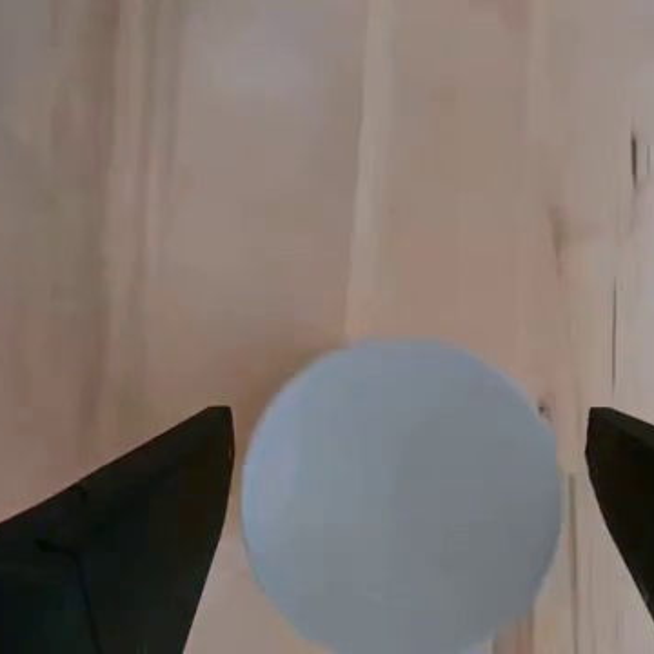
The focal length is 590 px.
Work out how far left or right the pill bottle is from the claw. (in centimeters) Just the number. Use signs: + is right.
-0.5
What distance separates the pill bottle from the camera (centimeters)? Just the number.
7.9
